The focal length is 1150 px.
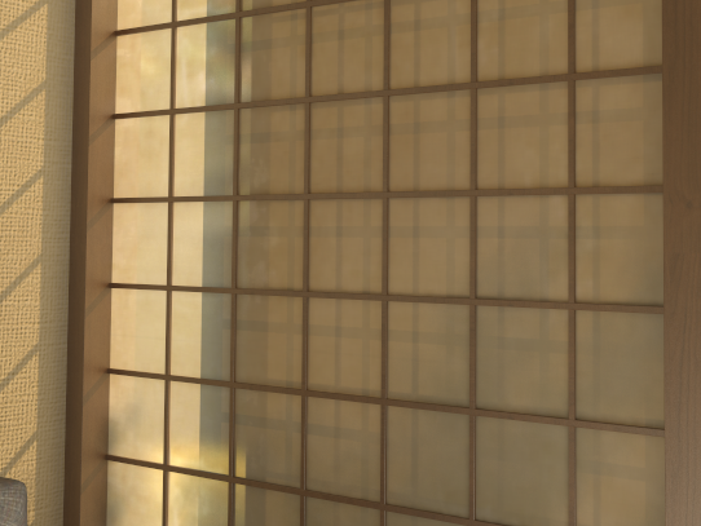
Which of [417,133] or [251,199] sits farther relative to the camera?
[251,199]

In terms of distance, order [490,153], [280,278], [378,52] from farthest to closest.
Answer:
[280,278] → [378,52] → [490,153]

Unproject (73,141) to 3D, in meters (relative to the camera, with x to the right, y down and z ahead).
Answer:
(-0.81, -0.36, 3.41)

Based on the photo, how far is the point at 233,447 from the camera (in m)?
3.12

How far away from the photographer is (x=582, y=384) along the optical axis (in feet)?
8.10

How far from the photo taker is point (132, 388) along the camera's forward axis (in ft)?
11.1

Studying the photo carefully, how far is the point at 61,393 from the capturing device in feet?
11.2

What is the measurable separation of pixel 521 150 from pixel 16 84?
4.99 feet

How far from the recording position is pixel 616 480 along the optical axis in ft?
7.95

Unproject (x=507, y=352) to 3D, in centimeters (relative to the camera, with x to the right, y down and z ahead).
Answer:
(35, 20, 258)

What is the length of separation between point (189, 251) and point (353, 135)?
0.66 meters

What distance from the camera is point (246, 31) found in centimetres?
309

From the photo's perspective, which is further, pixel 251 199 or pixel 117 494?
pixel 117 494

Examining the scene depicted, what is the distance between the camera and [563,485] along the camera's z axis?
8.21 ft

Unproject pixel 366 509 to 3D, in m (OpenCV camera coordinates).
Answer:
(0.04, 0.60, 2.85)

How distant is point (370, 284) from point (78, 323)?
1.01m

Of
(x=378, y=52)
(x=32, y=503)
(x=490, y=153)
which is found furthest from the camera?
(x=32, y=503)

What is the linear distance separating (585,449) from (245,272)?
1.07 metres

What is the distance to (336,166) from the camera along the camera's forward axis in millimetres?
2891

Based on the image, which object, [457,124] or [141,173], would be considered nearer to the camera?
[457,124]

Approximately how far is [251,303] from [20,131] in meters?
0.84

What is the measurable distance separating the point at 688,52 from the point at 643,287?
0.50 meters

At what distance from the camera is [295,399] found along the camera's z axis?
2.99 m
